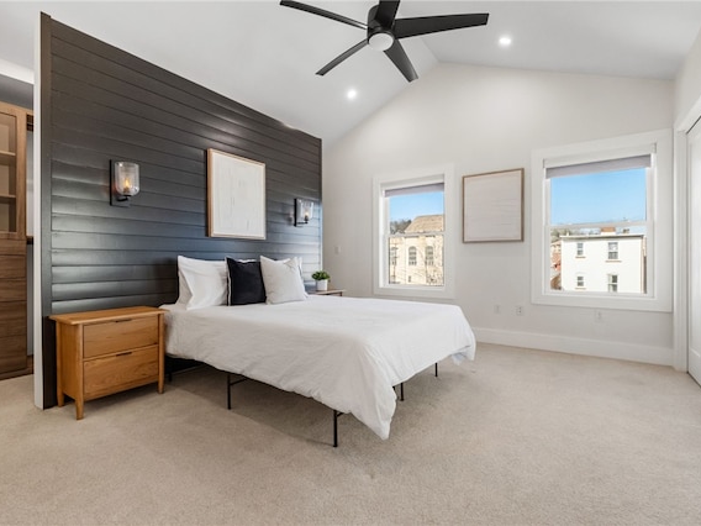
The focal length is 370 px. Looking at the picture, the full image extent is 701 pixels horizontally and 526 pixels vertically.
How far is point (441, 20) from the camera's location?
2.55 m

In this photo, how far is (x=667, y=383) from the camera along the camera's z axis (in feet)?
10.1

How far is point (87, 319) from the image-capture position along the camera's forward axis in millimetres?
2373

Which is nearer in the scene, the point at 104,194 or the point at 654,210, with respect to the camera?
the point at 104,194

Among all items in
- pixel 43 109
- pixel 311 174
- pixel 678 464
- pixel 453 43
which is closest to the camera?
pixel 678 464

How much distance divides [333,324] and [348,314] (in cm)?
45

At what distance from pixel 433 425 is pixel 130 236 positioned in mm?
2774

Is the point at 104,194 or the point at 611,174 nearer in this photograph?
the point at 104,194

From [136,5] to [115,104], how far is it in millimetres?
759

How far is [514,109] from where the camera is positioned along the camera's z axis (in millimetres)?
4379

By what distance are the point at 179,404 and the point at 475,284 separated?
3551 mm

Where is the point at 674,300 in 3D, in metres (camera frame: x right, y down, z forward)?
(3.06, 0.36, 3.52)

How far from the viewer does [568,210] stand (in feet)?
13.8

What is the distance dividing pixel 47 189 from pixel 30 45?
1.30m

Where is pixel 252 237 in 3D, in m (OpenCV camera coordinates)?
(-1.12, -0.29, 4.14)

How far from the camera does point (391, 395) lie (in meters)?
1.88

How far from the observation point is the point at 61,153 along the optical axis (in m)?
2.60

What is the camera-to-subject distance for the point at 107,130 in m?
2.88

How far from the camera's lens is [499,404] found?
2.62 meters

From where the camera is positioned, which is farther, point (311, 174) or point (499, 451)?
point (311, 174)

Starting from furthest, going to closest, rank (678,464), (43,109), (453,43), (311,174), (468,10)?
1. (311,174)
2. (453,43)
3. (468,10)
4. (43,109)
5. (678,464)

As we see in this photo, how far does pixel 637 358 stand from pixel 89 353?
479 cm

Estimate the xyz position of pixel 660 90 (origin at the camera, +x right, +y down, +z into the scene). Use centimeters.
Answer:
(300, -166, 360)
